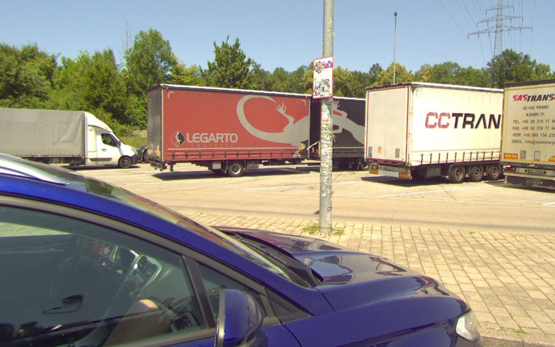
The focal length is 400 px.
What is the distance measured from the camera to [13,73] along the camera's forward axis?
36008 millimetres

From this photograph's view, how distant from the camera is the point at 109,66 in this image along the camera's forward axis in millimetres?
42213

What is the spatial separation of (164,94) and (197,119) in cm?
179

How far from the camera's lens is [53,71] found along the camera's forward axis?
42793mm

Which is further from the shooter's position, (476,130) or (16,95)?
(16,95)

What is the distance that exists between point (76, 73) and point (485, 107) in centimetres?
3754

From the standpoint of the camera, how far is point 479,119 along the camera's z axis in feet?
59.4

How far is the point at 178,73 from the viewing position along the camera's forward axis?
4109 cm

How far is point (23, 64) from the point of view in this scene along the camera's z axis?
3878 cm

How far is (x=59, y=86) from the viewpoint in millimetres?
41292

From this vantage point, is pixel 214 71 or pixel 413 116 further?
pixel 214 71

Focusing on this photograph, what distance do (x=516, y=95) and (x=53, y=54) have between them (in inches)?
1841

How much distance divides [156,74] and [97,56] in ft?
18.2

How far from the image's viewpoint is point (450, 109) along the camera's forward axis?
17.0 meters

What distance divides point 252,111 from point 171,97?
13.0 feet

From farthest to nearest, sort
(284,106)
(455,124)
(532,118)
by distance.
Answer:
(284,106) → (455,124) → (532,118)

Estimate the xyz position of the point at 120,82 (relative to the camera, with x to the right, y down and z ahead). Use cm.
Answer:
(-1582, -882, 4003)

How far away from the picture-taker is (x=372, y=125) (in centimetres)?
1739

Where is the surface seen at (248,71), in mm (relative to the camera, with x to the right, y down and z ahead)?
(-3265, -11209, 45373)

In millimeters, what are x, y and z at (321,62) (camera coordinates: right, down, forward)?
(710, -1714, 6408)

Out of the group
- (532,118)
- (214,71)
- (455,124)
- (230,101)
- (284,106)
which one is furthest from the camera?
(214,71)

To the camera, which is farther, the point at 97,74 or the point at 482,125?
the point at 97,74

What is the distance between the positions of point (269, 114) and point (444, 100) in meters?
7.98
